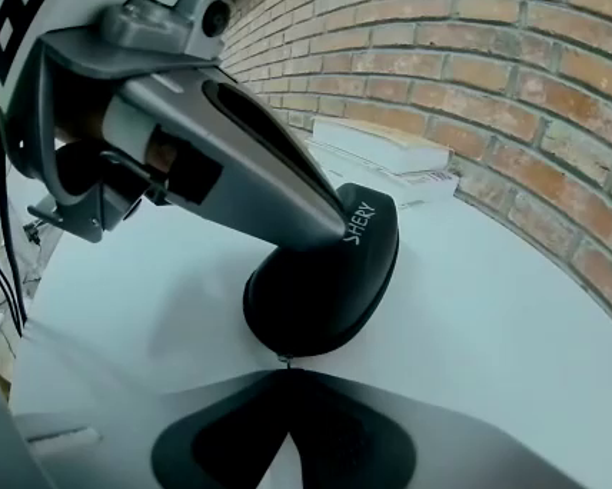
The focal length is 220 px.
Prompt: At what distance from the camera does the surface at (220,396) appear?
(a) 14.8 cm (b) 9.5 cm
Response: b

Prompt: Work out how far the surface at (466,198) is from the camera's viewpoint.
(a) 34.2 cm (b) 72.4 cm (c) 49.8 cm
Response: a

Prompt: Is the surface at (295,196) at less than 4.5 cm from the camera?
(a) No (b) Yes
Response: a

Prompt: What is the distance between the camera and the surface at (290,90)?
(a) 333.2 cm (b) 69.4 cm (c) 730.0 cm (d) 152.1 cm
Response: b

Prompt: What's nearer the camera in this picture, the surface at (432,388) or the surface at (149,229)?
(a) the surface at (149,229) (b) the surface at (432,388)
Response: b

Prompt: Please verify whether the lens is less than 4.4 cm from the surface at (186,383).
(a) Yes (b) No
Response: b

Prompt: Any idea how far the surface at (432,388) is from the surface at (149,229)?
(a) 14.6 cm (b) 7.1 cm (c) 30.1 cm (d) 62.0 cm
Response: c

